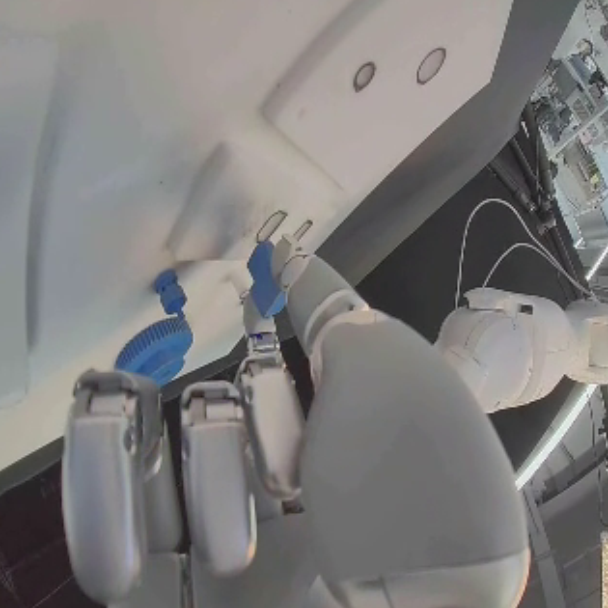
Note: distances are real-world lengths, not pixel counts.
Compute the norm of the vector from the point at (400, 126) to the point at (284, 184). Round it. 0.09 metres.
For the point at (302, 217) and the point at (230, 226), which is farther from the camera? The point at (302, 217).
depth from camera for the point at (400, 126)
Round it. 0.16 metres.
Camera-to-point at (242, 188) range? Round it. 0.12 metres.
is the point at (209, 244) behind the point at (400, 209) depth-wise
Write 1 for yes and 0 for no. 0
